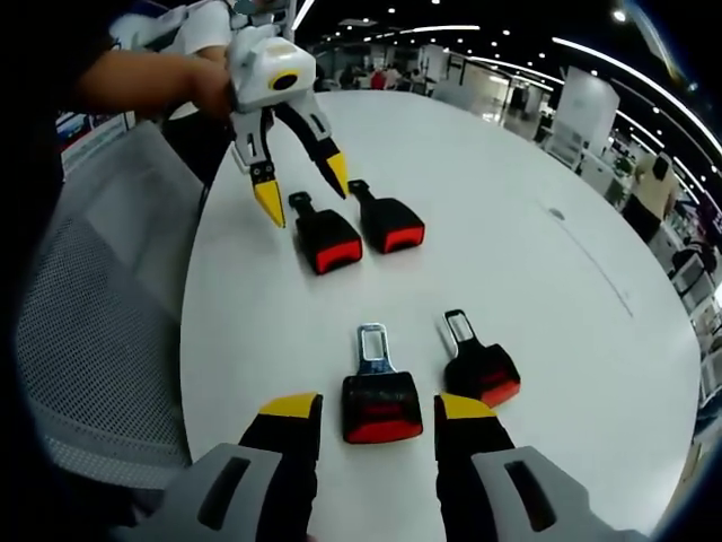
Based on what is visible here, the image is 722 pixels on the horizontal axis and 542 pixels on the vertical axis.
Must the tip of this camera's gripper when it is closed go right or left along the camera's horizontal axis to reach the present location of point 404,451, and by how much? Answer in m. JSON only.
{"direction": "right", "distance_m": 0.021}

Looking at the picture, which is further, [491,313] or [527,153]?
[527,153]

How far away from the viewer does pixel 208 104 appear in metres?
0.17

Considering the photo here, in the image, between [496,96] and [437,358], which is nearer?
[437,358]

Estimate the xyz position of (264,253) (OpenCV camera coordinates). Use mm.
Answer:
(-114, -28, 244)

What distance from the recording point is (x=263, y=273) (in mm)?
226

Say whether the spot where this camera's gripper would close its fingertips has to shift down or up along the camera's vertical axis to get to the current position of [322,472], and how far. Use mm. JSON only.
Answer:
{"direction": "down", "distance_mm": 69}

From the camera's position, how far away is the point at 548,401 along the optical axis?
0.492 feet

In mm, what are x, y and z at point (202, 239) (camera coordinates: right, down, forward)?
(-216, -52, 255)

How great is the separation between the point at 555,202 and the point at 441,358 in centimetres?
47.9

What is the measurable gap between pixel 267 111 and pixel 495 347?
313 millimetres

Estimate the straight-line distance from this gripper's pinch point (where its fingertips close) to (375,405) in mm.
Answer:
16

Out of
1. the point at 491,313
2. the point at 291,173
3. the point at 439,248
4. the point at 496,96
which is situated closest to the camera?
the point at 491,313

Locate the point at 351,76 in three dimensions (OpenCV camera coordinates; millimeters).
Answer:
(-361, -4355, 3745)

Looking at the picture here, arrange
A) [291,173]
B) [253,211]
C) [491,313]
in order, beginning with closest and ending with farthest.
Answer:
[491,313] < [253,211] < [291,173]

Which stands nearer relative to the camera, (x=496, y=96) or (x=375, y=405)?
(x=375, y=405)

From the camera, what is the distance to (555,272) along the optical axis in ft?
0.82

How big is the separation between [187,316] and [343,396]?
174 millimetres

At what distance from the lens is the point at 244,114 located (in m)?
0.17

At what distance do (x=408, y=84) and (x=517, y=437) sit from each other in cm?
583.2

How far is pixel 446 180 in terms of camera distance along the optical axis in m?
0.38

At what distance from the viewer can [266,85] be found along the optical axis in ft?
0.48

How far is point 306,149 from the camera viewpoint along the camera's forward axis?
22.4cm

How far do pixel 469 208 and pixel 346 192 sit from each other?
0.19m

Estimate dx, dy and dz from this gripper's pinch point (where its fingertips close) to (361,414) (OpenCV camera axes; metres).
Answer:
(-0.008, 0.020, 0.002)

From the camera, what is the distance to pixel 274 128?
58.1 cm
